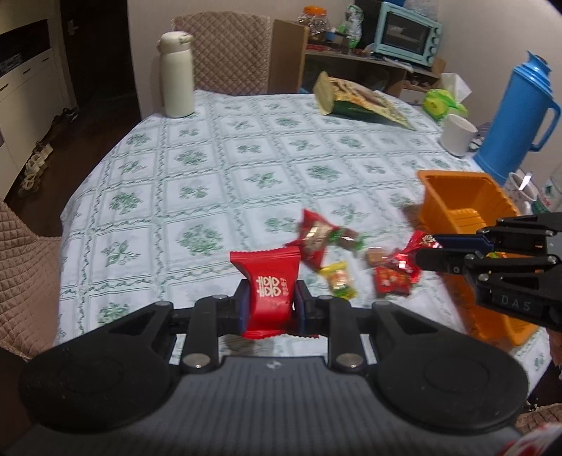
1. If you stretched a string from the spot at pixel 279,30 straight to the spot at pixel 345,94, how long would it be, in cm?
81.3 cm
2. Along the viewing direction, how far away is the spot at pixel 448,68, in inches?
40.4 in
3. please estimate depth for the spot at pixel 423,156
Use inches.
18.9 in
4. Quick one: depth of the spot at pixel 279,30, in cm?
102.5 cm
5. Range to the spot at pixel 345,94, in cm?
53.8 cm
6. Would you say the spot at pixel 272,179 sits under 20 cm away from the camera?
nope
